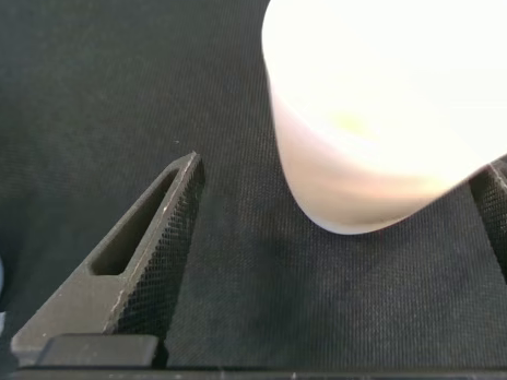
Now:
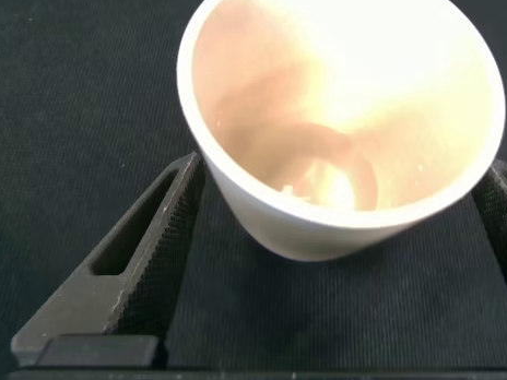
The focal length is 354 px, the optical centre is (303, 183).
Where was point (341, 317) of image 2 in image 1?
[378, 287]
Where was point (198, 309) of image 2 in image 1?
[247, 274]
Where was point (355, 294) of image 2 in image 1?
[391, 267]
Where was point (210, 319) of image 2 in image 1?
[258, 284]
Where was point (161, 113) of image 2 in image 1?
[211, 94]
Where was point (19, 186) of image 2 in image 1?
[84, 157]
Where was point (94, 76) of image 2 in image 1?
[149, 59]
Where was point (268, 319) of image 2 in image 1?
[311, 286]
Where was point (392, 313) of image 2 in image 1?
[425, 286]
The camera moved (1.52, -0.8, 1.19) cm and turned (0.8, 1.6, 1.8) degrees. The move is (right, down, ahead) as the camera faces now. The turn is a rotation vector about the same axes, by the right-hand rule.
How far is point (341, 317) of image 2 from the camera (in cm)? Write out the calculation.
In image 1: (378, 287)
Lens distortion: small
Without the rotation = (378, 287) rotated by (-0.8, -1.6, -1.8) degrees = (371, 290)
Shift in x = 371 − 341 = 30 px
Pixels from centre = 371 − 303 = 68 px
Depth = (focal length × move right − pixels from centre × move ahead) / shift = (354 × 1.52 − 68 × 1.19) / 30 = (538.08 − 80.92) / 30 = 457.16 / 30 = 15.2 cm
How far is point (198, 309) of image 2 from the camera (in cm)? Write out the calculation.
In image 1: (247, 274)
Lens distortion: small
Without the rotation = (247, 274) rotated by (-0.8, -1.6, -1.8) degrees = (240, 282)
Shift in x = 240 − 198 = 42 px
Pixels from centre = 240 − 303 = -63 px
Depth = (focal length × move right − pixels from centre × move ahead) / shift = (354 × 1.52 − (-63) × 1.19) / 42 = (538.08 − (-74.97)) / 42 = 613.05 / 42 = 14.6 cm
